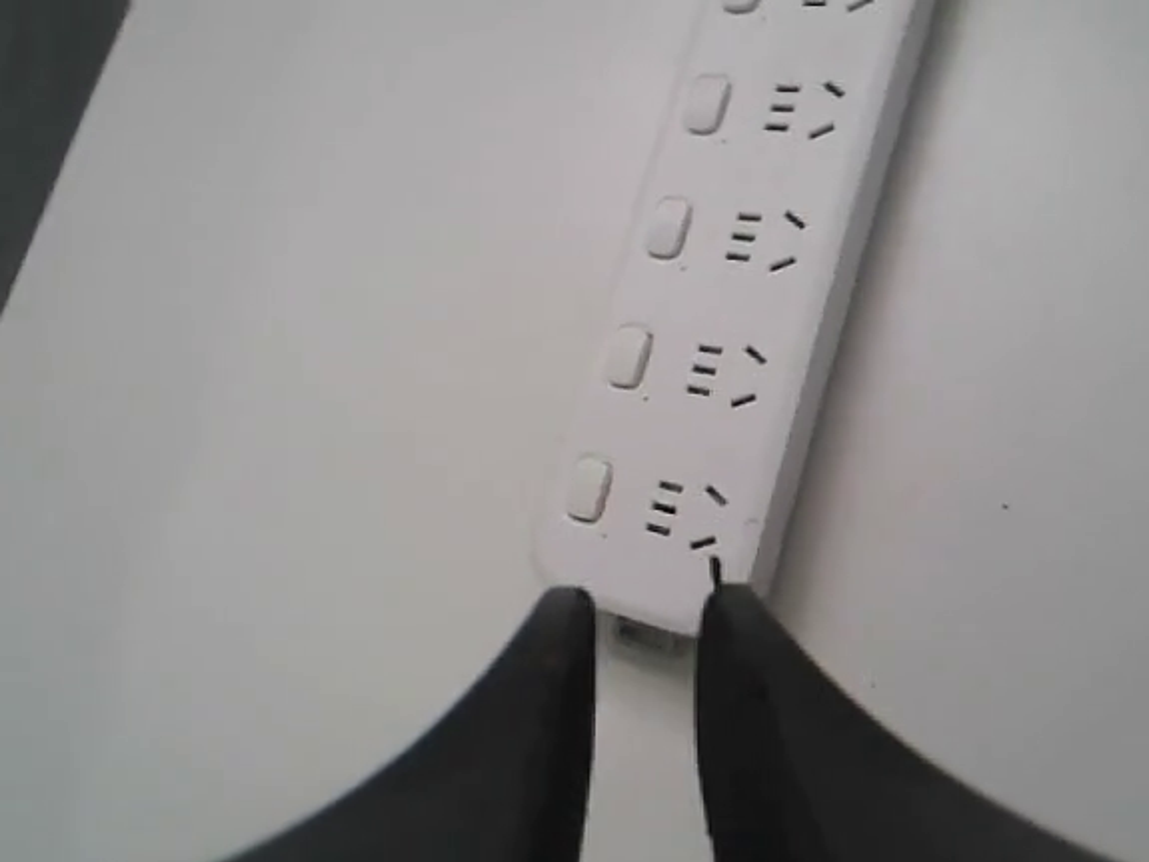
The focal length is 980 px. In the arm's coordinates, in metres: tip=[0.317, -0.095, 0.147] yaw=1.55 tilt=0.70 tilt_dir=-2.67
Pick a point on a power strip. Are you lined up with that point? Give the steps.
Power strip: at (682, 469)
Spot straight below the gripper: (868, 689)
Gap right in the picture ≈ -0.042 m
Gap up in the picture ≈ 0.059 m
Picture right, in the arm's axes = (cos(yaw), sin(yaw)) = (cos(1.55), sin(1.55)) = (0.021, 1.000)
Picture up, in the arm's axes = (-sin(yaw), cos(yaw)) = (-1.000, 0.021)
Move = gap right * picture right + gap up * picture up = -0.042 * (0.021, 1.000) + 0.059 * (-1.000, 0.021) = (-0.060, -0.041) m
Goal = tip + move = (0.317, -0.095) + (-0.060, -0.041) = (0.257, -0.136) m
Length of the move = sqrt((-0.060)^2 + (-0.041)^2) = 0.073 m
Lined up (within 0.02 m)? 0.073 >= 0.02, so no
